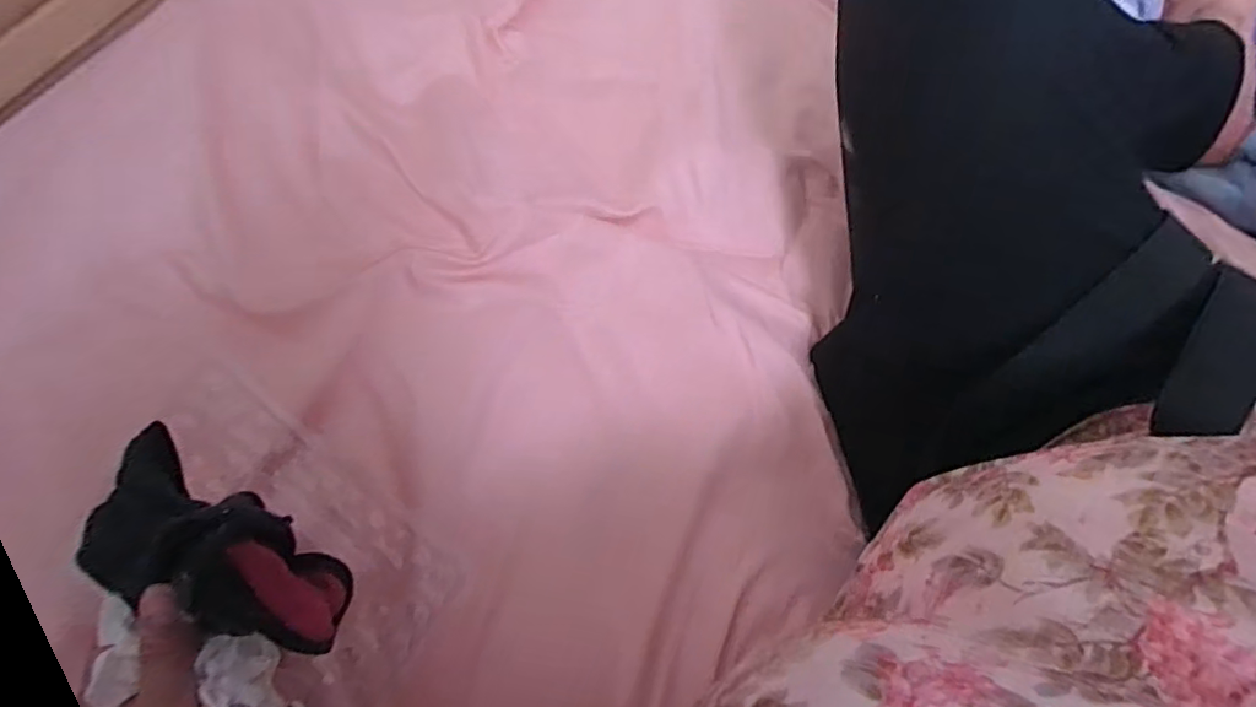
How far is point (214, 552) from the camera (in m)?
0.28
